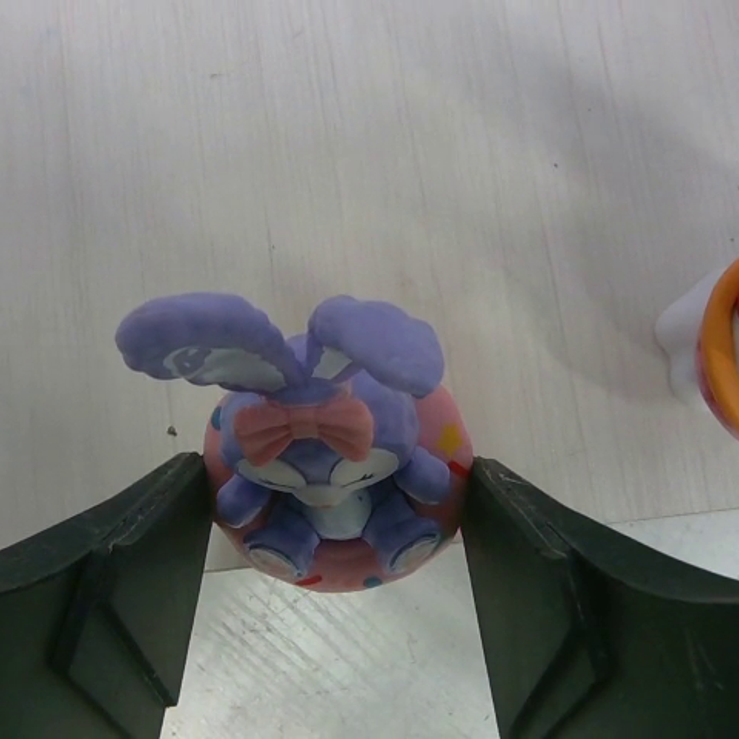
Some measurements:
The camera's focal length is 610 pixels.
fingertips—the bunny at pixel [319, 427] distance?
1) 4 cm
2) 3 cm
3) 7 cm
4) 11 cm

1

